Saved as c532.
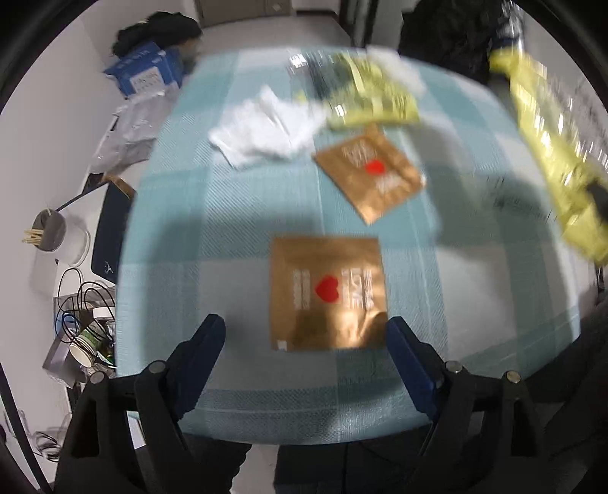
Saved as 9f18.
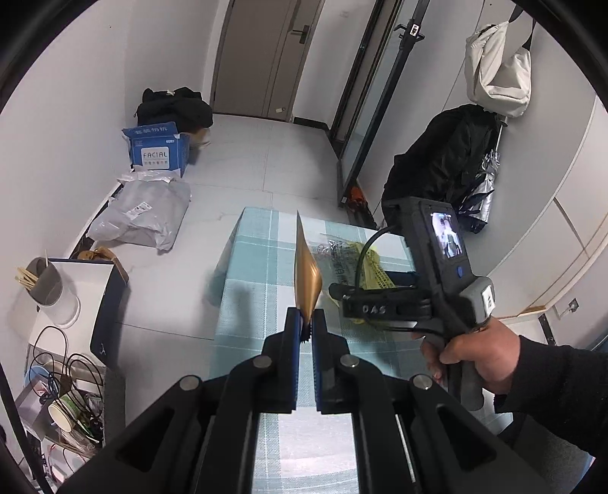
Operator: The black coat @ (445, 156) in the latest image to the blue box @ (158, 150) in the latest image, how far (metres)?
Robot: Roughly 1.161 m
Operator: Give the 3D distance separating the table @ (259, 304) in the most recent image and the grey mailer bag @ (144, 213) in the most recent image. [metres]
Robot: Roughly 0.685 m
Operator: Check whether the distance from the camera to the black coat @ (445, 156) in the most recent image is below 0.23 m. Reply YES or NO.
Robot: NO
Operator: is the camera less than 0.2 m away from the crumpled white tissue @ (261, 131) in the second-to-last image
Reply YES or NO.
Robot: YES
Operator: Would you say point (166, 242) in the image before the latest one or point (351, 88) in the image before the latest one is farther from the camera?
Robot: Point (351, 88) in the image before the latest one
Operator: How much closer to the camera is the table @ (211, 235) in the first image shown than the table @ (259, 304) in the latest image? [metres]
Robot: 0.121 m
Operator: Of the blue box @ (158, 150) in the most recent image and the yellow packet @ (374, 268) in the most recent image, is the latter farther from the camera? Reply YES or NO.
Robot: NO
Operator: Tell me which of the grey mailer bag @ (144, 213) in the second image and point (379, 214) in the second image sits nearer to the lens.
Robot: The grey mailer bag @ (144, 213) in the second image
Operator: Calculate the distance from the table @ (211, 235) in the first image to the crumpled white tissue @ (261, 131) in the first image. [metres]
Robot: Roughly 0.072 m
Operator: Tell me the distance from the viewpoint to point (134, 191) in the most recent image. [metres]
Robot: Roughly 0.732 m
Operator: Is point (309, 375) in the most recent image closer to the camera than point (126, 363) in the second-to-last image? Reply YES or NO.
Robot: NO
